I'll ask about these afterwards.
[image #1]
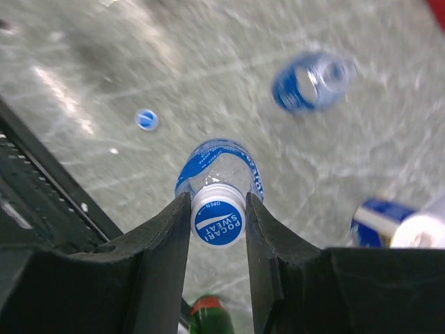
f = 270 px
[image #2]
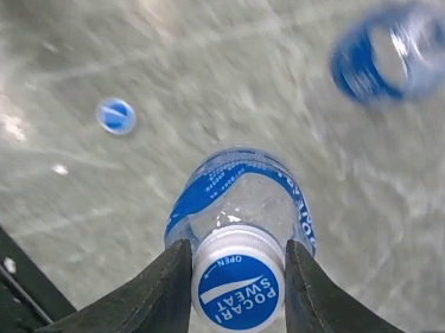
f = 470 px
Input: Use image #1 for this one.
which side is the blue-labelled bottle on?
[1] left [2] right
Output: [2] right
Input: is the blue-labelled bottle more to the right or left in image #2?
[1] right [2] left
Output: [1] right
